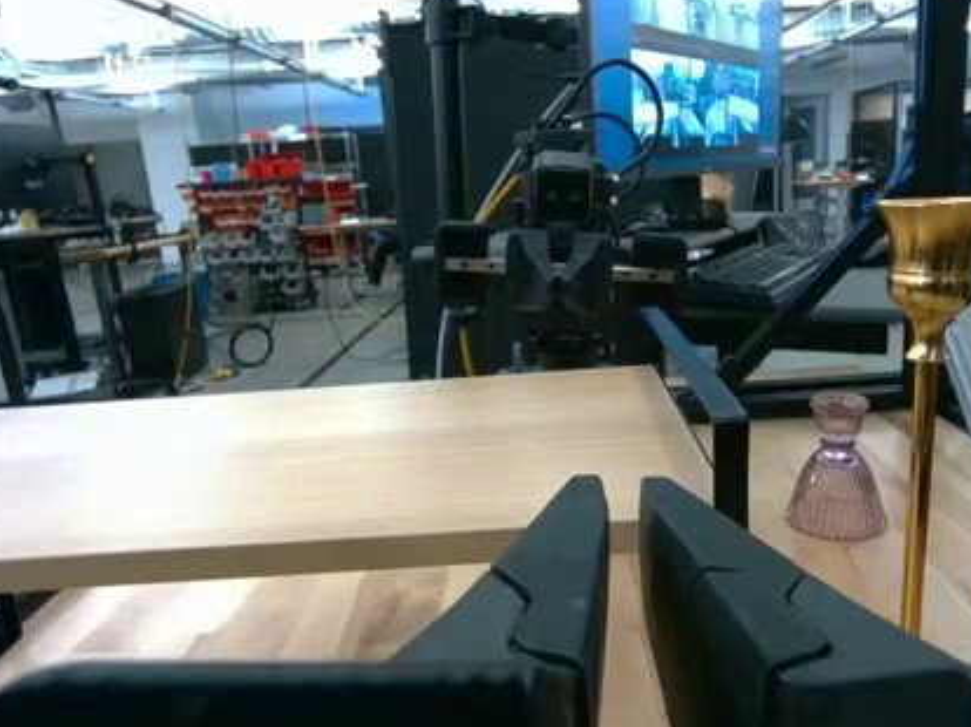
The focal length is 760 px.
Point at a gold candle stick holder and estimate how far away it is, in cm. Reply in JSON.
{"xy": [934, 226], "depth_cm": 23.6}
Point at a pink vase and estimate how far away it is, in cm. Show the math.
Pixel: (836, 510)
Endpoints: (836, 392), (836, 540)
Apparent span = 540 - 392 = 148 px
Physical span ≈ 11.7 cm
Distance from the camera = focal length · physical span / apparent span = 760 · 11.7 / 148 = 60.1 cm
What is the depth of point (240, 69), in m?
4.18
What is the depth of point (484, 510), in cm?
27.3
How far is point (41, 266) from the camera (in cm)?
323.2
